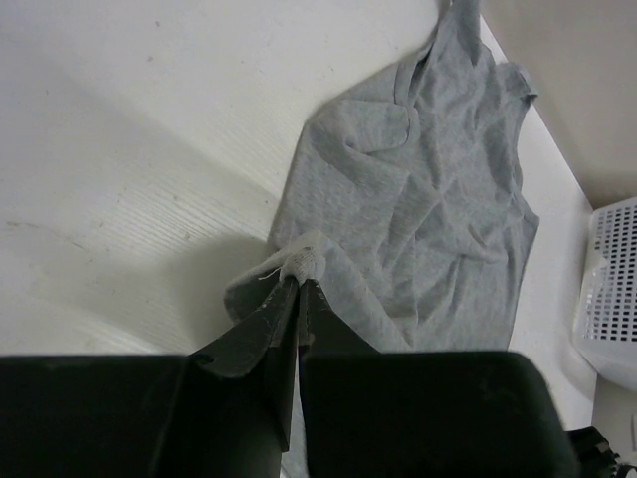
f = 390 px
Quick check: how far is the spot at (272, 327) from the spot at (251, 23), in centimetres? 26.5 cm
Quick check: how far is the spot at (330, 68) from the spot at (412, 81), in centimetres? 11.2 cm
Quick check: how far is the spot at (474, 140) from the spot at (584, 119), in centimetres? 27.9 cm
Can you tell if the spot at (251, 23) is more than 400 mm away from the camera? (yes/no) no
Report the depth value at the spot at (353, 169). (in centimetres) 34.0 cm
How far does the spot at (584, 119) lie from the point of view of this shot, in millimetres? 606 mm
